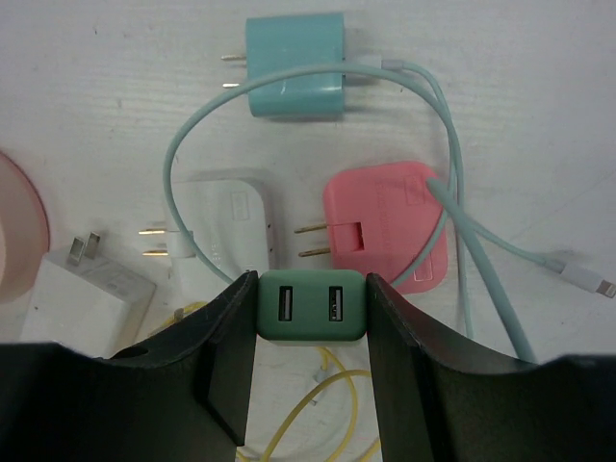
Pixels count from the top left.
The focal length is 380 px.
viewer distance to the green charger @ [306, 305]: 13 centimeters
